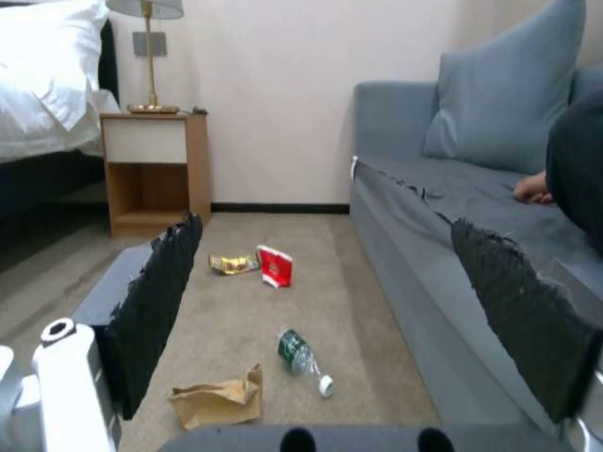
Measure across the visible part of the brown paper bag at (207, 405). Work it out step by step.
Physical span ≈ 17.0 cm
Edge pixels: (176, 414), (261, 390)
Apparent span = sqrt((261 - 176)^2 + (414 - 390)^2) = 88 px
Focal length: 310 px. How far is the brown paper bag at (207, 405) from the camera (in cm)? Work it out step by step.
Depth = focal length * physical span / apparent span = 310 * 17.0 / 88 = 59.9 cm
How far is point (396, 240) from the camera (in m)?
0.867
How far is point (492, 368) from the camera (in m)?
0.446
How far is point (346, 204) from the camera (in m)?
1.866
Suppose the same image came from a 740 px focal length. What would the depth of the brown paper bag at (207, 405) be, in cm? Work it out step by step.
Depth = focal length * physical span / apparent span = 740 * 17.0 / 88 = 143.0 cm
